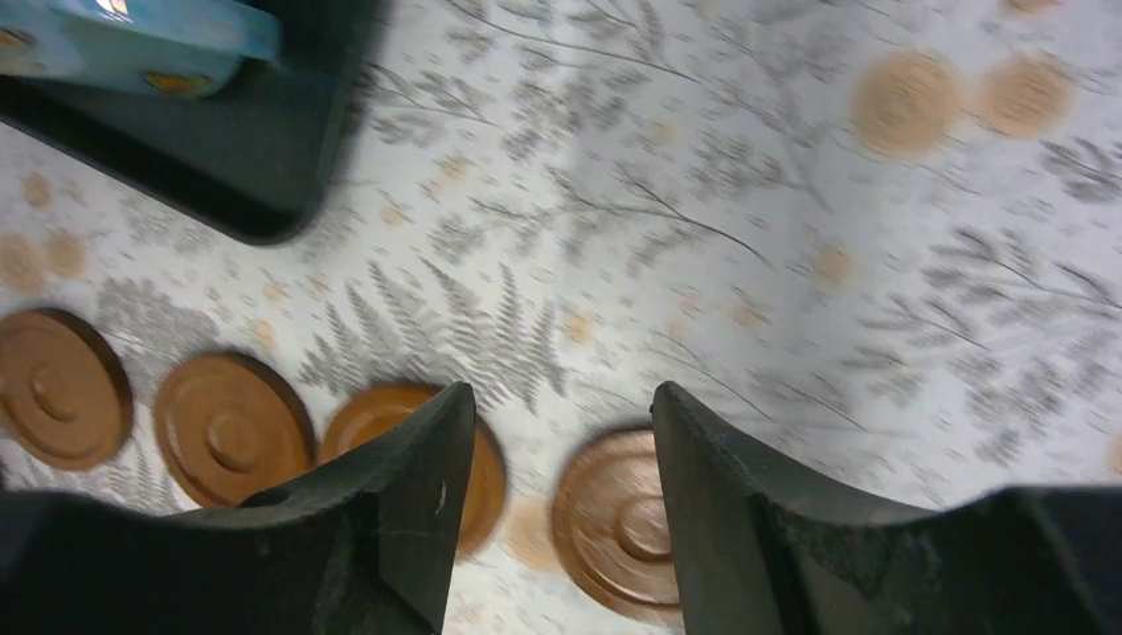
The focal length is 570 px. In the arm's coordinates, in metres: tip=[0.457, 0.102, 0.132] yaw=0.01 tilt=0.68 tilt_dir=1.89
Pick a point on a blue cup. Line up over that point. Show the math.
Blue cup: pixel (95, 40)
Going straight down, the gripper lands at: (631, 301)
Error right in the picture ≈ -0.193 m
Error up in the picture ≈ 0.109 m
Picture right, in the arm's axes = (cos(yaw), sin(yaw)) = (cos(0.01), sin(0.01)) = (1.000, 0.010)
Picture up, in the arm's axes = (-sin(yaw), cos(yaw)) = (-0.010, 1.000)
Move = error right × picture right + error up × picture up = -0.193 × (1.000, 0.010) + 0.109 × (-0.010, 1.000) = (-0.194, 0.107) m
New position = tip + move = (0.457, 0.102) + (-0.194, 0.107) = (0.263, 0.209) m
Distance to move = √((-0.194)² + 0.107²) = 0.222 m
Already lined up (within 0.02 m)? 0.222 ≥ 0.02, so no
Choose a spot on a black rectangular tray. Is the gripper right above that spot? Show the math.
Black rectangular tray: pixel (228, 155)
Going straight down, the gripper lands at: (631, 301)
Error right in the picture ≈ -0.213 m
Error up in the picture ≈ 0.071 m
Picture right, in the arm's axes = (cos(yaw), sin(yaw)) = (cos(0.01), sin(0.01)) = (1.000, 0.010)
Picture up, in the arm's axes = (-sin(yaw), cos(yaw)) = (-0.010, 1.000)
Move = error right × picture right + error up × picture up = -0.213 × (1.000, 0.010) + 0.071 × (-0.010, 1.000) = (-0.214, 0.069) m
New position = tip + move = (0.457, 0.102) + (-0.214, 0.069) = (0.243, 0.171) m
Distance to move = √((-0.214)² + 0.069²) = 0.225 m
Lined up (within 0.02 m)? 0.225 ≥ 0.02, so no
